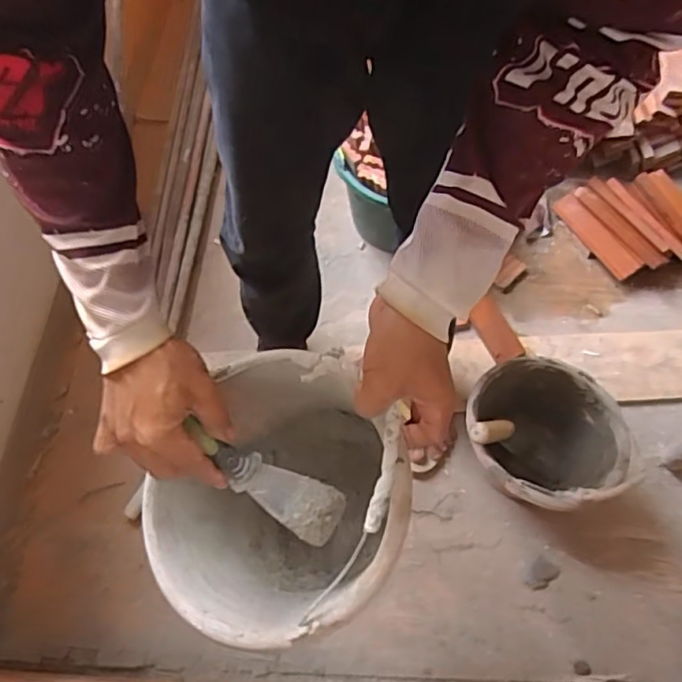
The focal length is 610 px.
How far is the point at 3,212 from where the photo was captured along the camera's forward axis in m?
1.011

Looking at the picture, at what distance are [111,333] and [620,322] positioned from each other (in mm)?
1122

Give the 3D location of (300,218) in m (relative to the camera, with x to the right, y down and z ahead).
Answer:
(-0.056, -0.171, 0.839)

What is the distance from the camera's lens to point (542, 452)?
3.626 feet

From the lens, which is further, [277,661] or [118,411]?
[277,661]

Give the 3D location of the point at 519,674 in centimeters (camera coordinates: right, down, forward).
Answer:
(28.8, 53.7, 98.1)

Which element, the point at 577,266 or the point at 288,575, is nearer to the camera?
the point at 288,575

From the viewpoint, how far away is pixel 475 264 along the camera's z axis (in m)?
0.412

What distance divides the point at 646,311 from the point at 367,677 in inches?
35.79

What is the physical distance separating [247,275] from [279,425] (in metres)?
0.344

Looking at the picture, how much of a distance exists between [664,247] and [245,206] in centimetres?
93.9

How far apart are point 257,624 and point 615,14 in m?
0.515

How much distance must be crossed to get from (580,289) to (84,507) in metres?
1.101

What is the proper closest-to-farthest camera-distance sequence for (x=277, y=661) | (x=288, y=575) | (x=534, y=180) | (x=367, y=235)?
(x=534, y=180)
(x=288, y=575)
(x=277, y=661)
(x=367, y=235)

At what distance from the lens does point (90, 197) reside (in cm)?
42.9

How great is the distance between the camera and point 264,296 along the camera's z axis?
3.116 ft

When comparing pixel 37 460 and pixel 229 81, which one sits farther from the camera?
pixel 37 460

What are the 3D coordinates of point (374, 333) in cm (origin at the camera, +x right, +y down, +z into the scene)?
(2.4, -0.5, 44.1)

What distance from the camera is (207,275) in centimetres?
133.9

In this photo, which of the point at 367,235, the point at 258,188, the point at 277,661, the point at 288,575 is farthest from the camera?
the point at 367,235

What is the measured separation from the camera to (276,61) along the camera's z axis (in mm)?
611

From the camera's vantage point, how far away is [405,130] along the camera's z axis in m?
0.761

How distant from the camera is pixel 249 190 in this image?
753mm
